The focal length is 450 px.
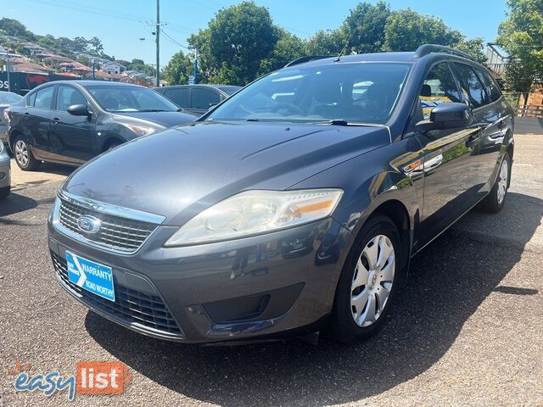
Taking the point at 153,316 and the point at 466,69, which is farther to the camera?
the point at 466,69

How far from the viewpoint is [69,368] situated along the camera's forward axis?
2.28 m

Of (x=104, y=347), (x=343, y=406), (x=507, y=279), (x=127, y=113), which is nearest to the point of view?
(x=343, y=406)

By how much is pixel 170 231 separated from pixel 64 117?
6.05m

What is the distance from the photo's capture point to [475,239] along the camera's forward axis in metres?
4.21

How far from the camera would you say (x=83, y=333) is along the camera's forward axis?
259cm

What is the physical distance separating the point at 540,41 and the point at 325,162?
80.2ft

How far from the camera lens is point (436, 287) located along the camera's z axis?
3.20 m

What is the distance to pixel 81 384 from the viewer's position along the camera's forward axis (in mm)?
2166

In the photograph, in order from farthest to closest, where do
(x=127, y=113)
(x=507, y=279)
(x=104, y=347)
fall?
1. (x=127, y=113)
2. (x=507, y=279)
3. (x=104, y=347)

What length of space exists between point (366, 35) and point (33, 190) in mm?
37498

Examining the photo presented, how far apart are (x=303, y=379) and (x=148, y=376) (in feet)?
2.47

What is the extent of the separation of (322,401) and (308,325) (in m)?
0.34

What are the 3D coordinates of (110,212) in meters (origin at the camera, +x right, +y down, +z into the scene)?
(-0.75, 0.04, 2.11)

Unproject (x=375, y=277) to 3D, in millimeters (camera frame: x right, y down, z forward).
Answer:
(555, 396, 2418)

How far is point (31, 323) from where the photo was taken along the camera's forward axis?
8.80 feet

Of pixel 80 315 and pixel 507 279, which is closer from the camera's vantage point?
pixel 80 315

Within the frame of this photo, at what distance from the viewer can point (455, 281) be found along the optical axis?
10.8 ft

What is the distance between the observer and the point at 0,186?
16.9 ft

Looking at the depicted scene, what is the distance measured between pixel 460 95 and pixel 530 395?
8.18 ft

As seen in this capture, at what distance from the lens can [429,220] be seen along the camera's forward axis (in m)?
3.02

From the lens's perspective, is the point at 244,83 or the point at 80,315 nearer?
the point at 80,315

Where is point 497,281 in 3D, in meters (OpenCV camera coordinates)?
(1.65, 0.57, 3.30)
